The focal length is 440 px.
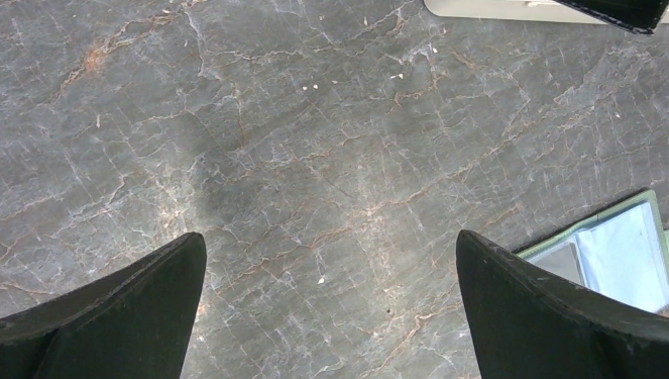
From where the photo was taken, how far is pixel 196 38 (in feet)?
0.89

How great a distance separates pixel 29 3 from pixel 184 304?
0.751 ft

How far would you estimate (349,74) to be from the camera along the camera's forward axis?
11.63 inches

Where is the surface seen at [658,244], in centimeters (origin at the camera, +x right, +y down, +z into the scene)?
(27.0, 4.5, 36.1)

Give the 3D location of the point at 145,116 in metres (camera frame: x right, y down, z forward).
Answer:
(-0.117, -0.045, 0.269)

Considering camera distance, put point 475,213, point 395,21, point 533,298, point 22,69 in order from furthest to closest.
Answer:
point 475,213 > point 395,21 > point 22,69 > point 533,298

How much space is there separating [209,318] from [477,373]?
0.690 feet

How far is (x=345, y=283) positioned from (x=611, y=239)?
0.22 metres

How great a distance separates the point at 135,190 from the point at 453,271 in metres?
0.23

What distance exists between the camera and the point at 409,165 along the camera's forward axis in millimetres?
311

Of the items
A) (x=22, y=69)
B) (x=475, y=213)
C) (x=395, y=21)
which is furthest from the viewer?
(x=475, y=213)

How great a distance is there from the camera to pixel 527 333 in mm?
95

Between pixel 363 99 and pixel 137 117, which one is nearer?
pixel 137 117

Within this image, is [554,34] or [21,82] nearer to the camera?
[21,82]

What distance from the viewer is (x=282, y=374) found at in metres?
0.31

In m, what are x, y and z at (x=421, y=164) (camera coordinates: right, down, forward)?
(0.062, -0.018, 0.313)

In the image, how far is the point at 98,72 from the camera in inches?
10.27

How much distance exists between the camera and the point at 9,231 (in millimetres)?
259

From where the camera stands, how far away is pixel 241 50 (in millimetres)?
278

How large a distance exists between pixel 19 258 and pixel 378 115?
24.3cm

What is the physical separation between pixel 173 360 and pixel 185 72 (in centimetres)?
20.0

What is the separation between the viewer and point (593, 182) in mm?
348
